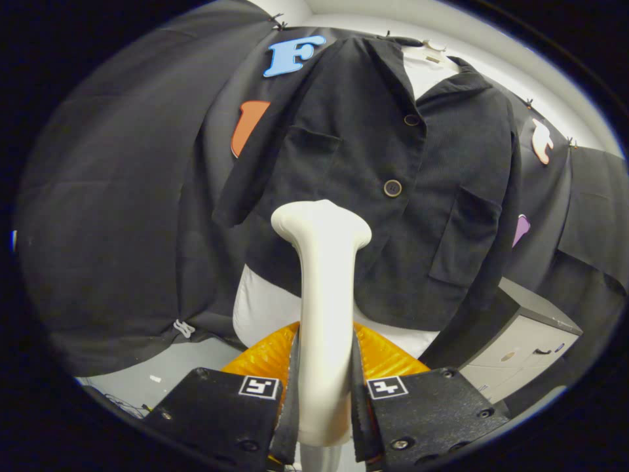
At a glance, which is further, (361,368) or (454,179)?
(454,179)

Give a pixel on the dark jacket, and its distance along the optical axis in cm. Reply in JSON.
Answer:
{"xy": [362, 196], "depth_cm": 26.7}

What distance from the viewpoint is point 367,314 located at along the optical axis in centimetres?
27.3

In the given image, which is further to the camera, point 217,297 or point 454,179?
point 217,297

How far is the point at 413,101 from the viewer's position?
0.717 ft

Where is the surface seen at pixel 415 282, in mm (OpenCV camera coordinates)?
(139, 73, 262)

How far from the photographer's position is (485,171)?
0.228 meters

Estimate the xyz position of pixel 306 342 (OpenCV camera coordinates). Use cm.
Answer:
(-0.5, 7.0, 10.6)

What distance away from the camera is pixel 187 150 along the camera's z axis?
672 mm

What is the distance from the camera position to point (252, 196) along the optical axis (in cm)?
33.0

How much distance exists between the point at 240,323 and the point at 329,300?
274mm

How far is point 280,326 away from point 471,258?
31.5cm

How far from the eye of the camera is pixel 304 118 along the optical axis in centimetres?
27.1

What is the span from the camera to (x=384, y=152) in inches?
10.10

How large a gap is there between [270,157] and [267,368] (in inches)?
12.50

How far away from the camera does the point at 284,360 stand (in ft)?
0.296

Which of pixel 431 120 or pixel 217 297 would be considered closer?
pixel 431 120

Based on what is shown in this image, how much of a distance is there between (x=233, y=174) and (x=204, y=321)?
1.197 metres
